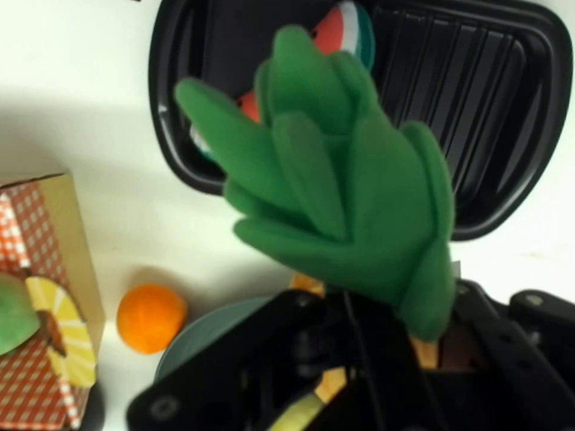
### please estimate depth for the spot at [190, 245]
In camera coordinates, the spot at [190, 245] has a depth of 0.357 meters.

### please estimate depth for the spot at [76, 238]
The camera's distance to the spot at [76, 238] comes out to 0.341 meters.

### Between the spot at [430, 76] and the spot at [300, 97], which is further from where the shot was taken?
Seen from the camera, of the spot at [300, 97] and the spot at [430, 76] the further one is the spot at [430, 76].

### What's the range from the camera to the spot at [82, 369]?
The range from the camera to the spot at [82, 369] is 0.272 meters.

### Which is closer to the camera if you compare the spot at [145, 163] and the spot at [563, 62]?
From the camera's viewpoint, the closer of the spot at [145, 163] and the spot at [563, 62] is the spot at [563, 62].

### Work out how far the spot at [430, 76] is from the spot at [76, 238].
Between the spot at [430, 76] and the spot at [76, 238], the distance is 0.281 meters.

